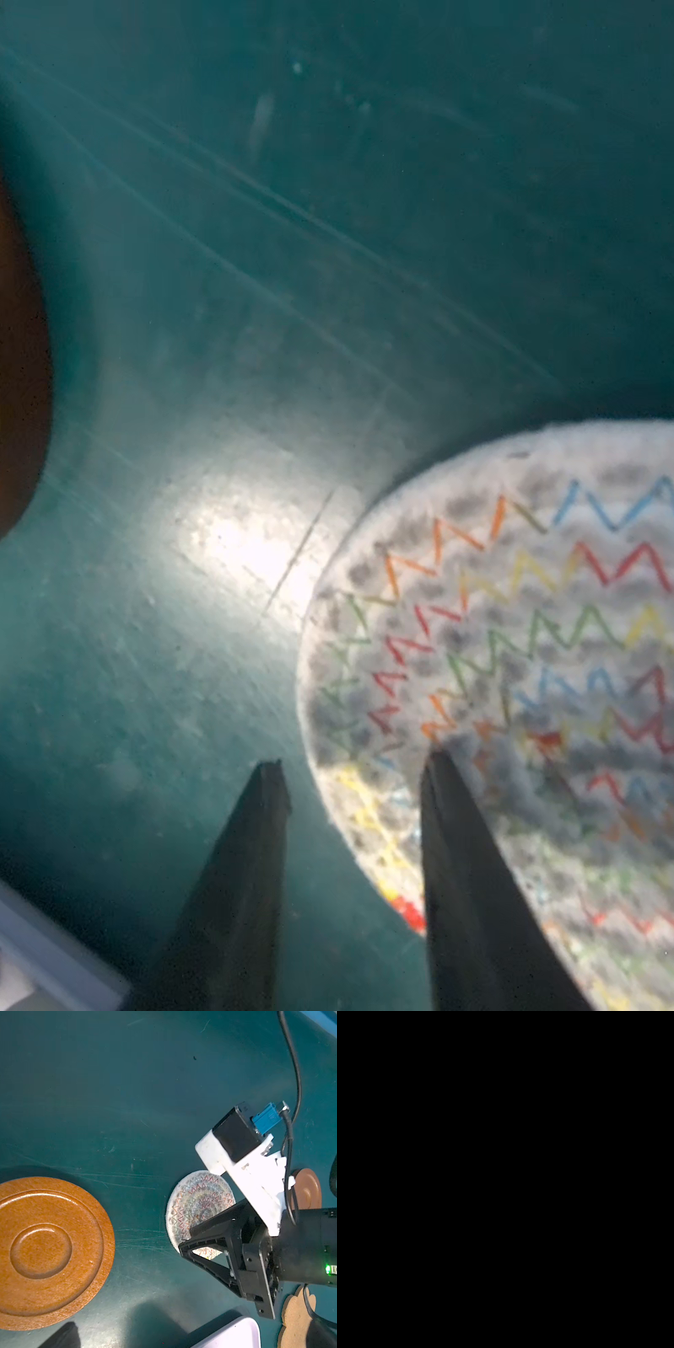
Ignoring left-right and up-down, how far ahead of the fingers along the tool axis is the brown grooved coaster at (x=28, y=1254) in cm? Roughly is fine.
8
left or right of the jaws: the brown grooved coaster at (x=28, y=1254)
left
